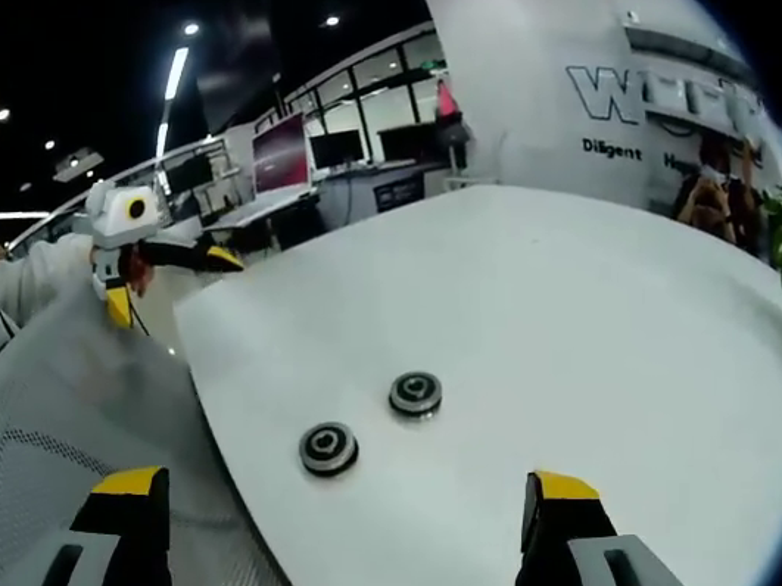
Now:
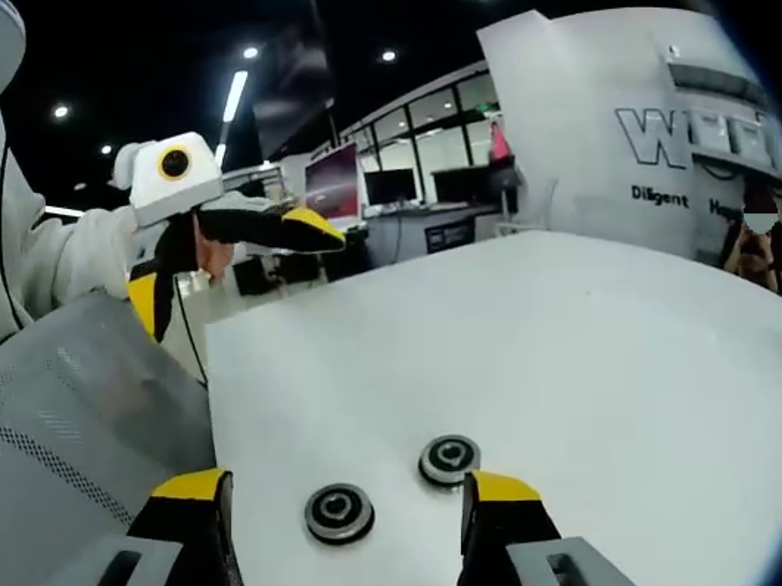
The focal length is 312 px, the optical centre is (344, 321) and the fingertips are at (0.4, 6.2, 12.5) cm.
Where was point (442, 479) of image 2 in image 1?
[410, 408]
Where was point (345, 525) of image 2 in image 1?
[335, 456]
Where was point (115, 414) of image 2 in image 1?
[106, 399]
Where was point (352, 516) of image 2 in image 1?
[339, 448]
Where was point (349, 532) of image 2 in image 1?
[338, 462]
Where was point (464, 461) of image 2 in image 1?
[426, 393]
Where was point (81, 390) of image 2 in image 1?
[75, 383]
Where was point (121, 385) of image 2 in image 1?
[106, 372]
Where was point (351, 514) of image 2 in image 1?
[338, 447]
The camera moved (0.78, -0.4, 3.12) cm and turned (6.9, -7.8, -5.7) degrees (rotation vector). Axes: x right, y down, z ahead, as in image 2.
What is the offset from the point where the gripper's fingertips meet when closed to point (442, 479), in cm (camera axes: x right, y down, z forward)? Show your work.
In image 1: (410, 408)
Lens distortion: too large to triangulate
Estimated depth ≈ 17.4 cm
Right of the camera ≈ 6.3 cm
Down from the camera ≈ 10.1 cm
Offset = (right, down, depth) - fingertips = (6.3, 10.1, 17.4) - (0.4, 6.2, 12.5) = (5.9, 3.9, 4.9) cm
Would the fingertips close on that exact spot? no
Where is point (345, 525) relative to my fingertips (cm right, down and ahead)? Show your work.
In image 1: (335, 456)
Lens distortion: too large to triangulate
Estimated depth ≈ 15.3 cm
Right of the camera ≈ 0.1 cm
Down from the camera ≈ 11.8 cm
Offset = (right, down, depth) - fingertips = (0.1, 11.8, 15.3) - (0.4, 6.2, 12.5) = (-0.3, 5.6, 2.8) cm
Would the fingertips close on that exact spot? no
